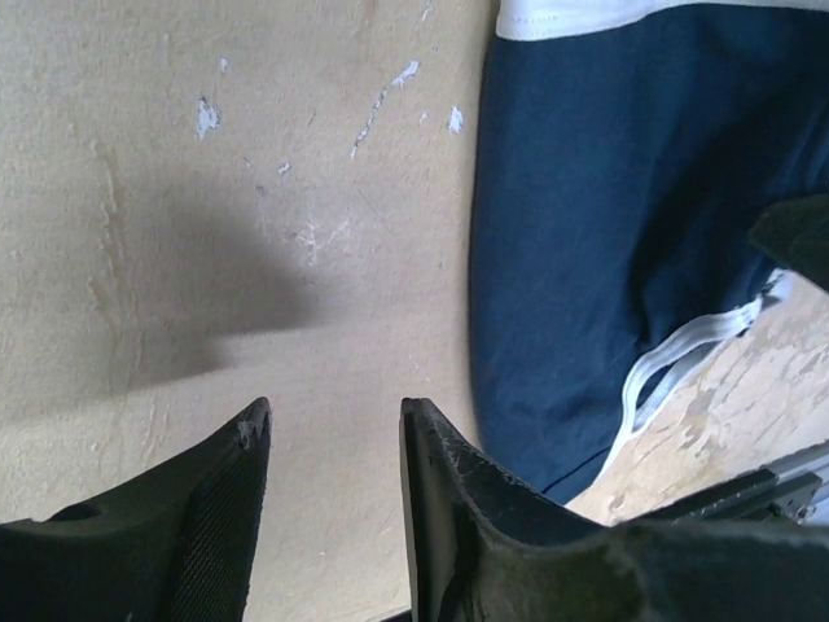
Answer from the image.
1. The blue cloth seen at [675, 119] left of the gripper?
No
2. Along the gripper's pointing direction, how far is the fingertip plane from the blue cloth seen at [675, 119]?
~9.5 cm
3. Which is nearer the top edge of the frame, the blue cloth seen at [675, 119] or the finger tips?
The blue cloth seen at [675, 119]
